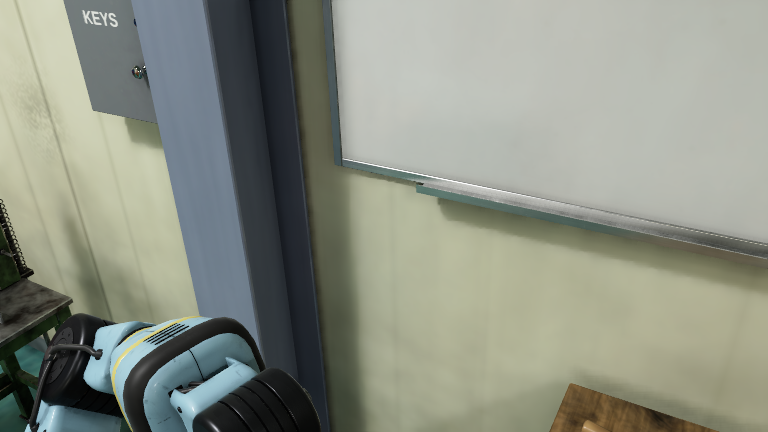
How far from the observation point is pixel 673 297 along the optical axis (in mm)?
1233

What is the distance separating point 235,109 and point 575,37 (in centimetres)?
75.9

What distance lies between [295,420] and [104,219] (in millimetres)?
1907

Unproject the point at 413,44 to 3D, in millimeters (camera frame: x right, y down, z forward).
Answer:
(59, -343, 1260)

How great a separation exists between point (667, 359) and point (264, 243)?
3.236 ft

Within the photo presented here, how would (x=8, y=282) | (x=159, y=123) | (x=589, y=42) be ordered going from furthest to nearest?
1. (x=8, y=282)
2. (x=159, y=123)
3. (x=589, y=42)

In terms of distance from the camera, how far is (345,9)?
130.2cm

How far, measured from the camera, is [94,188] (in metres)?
2.08

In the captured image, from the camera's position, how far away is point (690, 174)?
110.5 centimetres

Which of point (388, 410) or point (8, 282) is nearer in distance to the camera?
point (388, 410)

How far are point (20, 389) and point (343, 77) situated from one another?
1.94 m

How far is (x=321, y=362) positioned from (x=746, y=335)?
3.654 ft

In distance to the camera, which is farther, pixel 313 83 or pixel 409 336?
pixel 409 336

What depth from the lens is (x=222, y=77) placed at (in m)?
1.39

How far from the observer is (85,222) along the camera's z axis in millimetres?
2198

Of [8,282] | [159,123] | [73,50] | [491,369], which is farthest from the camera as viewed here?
[8,282]

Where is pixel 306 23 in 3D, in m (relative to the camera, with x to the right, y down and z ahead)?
(-0.169, -0.420, 1.378)

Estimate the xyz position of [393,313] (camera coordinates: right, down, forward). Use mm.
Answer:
(25, 253, 1639)

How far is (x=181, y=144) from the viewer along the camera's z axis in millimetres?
1376

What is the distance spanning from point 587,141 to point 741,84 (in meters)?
0.26

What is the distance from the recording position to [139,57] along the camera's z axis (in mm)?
1558

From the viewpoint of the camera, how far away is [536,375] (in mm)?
1492

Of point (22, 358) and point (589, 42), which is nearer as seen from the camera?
point (589, 42)
